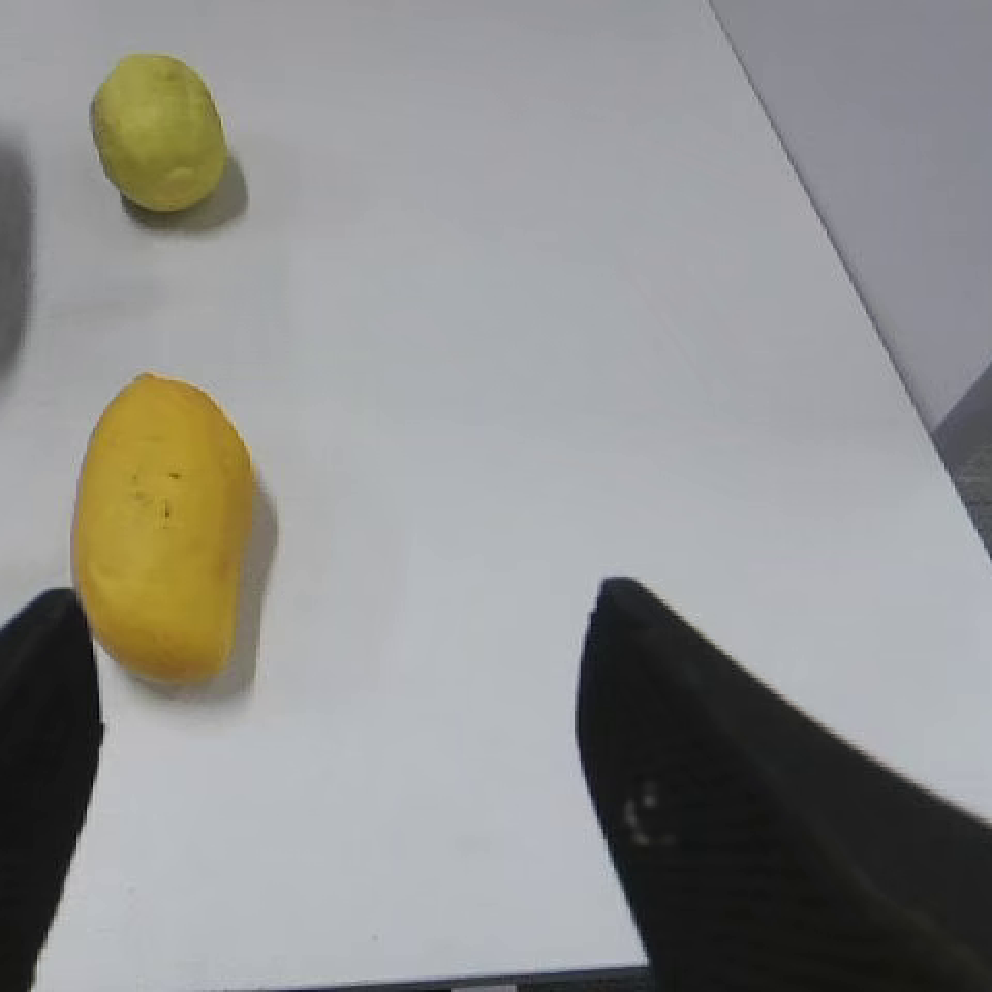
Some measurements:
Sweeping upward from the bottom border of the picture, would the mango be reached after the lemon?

No

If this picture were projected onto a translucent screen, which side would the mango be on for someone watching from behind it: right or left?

Right

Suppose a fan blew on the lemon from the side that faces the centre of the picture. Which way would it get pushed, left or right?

Left

